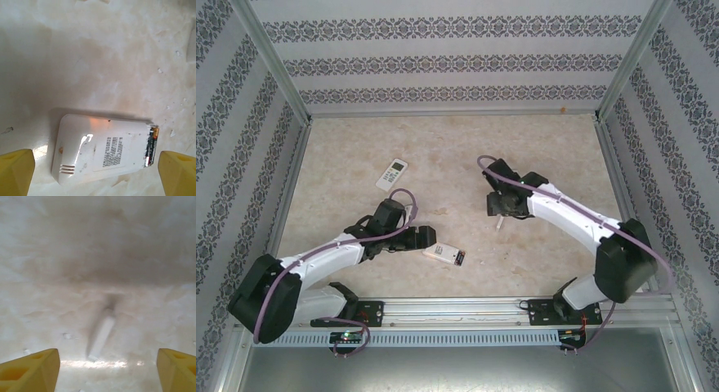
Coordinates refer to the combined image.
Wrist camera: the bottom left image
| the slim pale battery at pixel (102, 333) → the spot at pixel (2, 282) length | 0.13 metres |
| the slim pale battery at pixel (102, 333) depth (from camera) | 0.19 metres |
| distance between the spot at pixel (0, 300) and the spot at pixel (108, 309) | 0.13 metres |
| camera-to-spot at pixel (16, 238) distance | 0.19 metres |
